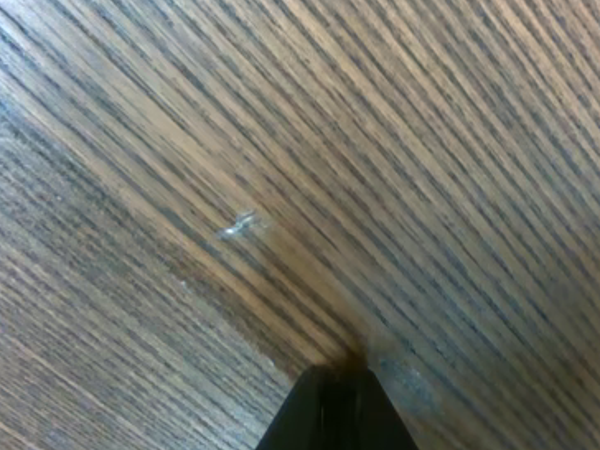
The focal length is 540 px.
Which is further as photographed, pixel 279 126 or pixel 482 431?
pixel 482 431

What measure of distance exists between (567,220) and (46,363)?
0.091 meters

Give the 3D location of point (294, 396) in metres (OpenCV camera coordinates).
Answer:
(-0.001, 0.026, 0.083)

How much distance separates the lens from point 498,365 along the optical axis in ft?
0.319

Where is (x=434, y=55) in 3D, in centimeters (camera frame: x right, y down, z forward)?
(2.0, -2.6, 7.9)

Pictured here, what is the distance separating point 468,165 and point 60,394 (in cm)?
7.9

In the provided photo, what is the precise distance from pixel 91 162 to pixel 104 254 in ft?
0.049

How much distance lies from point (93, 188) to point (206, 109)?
0.021 metres

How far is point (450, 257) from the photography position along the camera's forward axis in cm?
9.0

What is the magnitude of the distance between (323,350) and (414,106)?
0.044 metres

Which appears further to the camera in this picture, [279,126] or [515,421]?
[515,421]

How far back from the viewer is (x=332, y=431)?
0.271 feet

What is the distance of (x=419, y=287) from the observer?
0.091 metres

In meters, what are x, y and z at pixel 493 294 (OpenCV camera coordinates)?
(0.034, 0.012, 0.092)

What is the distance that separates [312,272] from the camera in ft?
0.293

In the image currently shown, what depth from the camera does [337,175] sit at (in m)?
0.084

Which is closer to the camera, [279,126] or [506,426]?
[279,126]

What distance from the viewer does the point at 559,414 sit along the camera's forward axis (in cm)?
10.2

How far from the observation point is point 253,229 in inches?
3.41

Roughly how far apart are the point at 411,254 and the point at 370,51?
3.4 cm

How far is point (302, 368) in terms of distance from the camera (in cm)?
9.6
